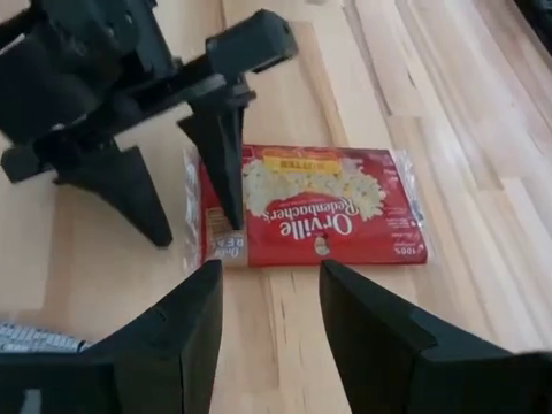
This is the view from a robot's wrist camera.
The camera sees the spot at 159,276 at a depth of 0.24 m.
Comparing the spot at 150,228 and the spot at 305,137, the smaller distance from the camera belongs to the spot at 150,228.
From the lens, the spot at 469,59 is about 0.43 m away.
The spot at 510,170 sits 0.36 m from the camera.
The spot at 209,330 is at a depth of 0.08 m.
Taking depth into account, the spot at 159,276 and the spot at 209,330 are 0.17 m apart.
